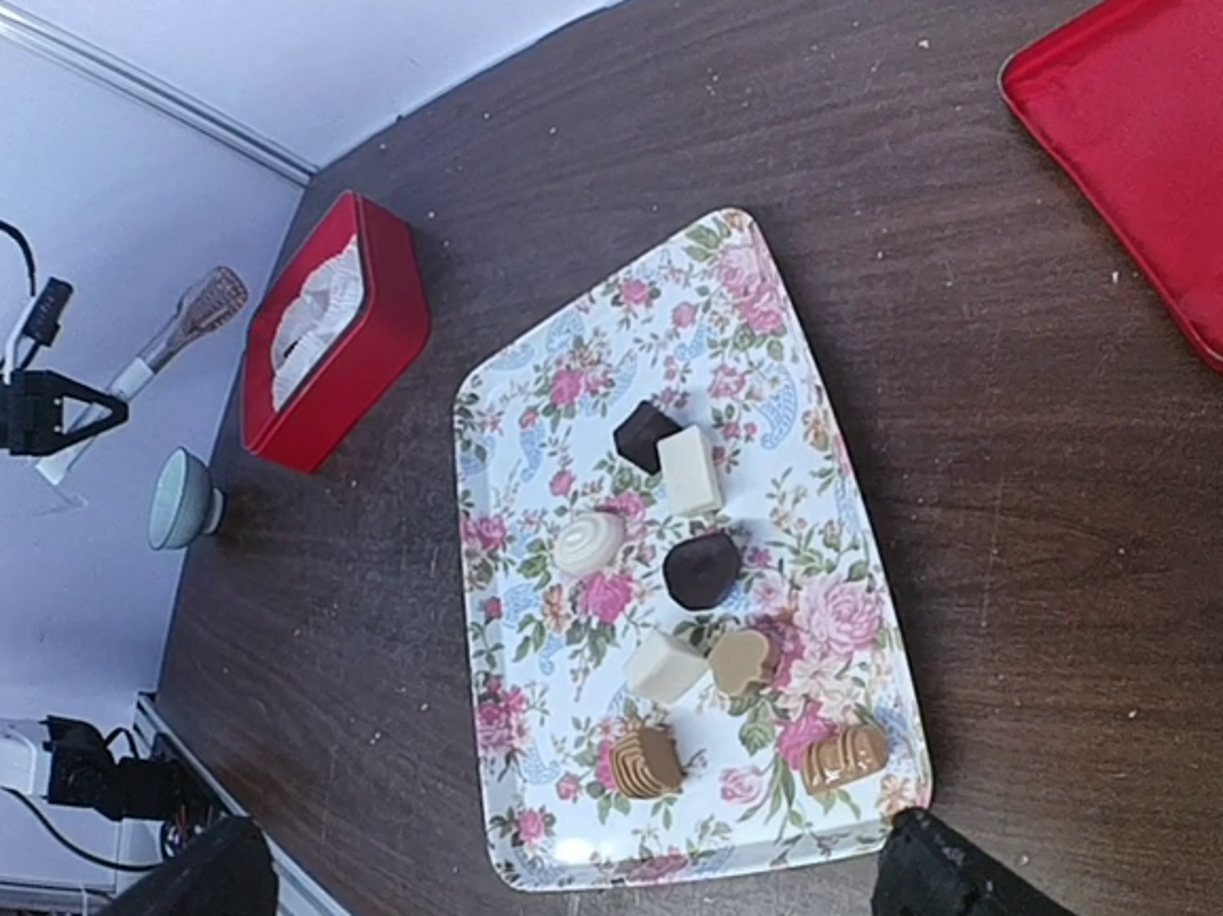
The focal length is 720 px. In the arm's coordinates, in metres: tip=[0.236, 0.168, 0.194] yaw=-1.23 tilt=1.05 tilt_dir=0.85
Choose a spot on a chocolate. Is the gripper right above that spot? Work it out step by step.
Chocolate: at (701, 565)
Spot straight below the gripper: (908, 799)
Gap right in the image ≈ -0.067 m
Gap up in the image ≈ 0.100 m
Image right, in the arm's axes = (cos(yaw), sin(yaw)) = (cos(-1.23), sin(-1.23)) = (0.334, -0.942)
Image up, in the arm's axes = (-sin(yaw), cos(yaw)) = (0.942, 0.334)
Move = gap right * image right + gap up * image up = -0.067 * (0.334, -0.942) + 0.100 * (0.942, 0.334) = (0.072, 0.097) m
Goal = tip + move = (0.236, 0.168) + (0.072, 0.097) = (0.308, 0.265) m
Distance to move = sqrt(0.072^2 + 0.097^2) = 0.121 m
Lined up (within 0.02 m)? 0.121 >= 0.02, so no
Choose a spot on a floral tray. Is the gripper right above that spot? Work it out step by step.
Floral tray: at (695, 333)
Spot straight below the gripper: (908, 799)
Gap right in the image ≈ -0.064 m
Gap up in the image ≈ 0.222 m
Image right, in the arm's axes = (cos(yaw), sin(yaw)) = (cos(-1.23), sin(-1.23)) = (0.334, -0.942)
Image up, in the arm's axes = (-sin(yaw), cos(yaw)) = (0.942, 0.334)
Move = gap right * image right + gap up * image up = -0.064 * (0.334, -0.942) + 0.222 * (0.942, 0.334) = (0.188, 0.134) m
Goal = tip + move = (0.236, 0.168) + (0.188, 0.134) = (0.424, 0.302) m
Distance to move = sqrt(0.188^2 + 0.134^2) = 0.231 m
Lined up (within 0.02 m)? 0.231 >= 0.02, so no
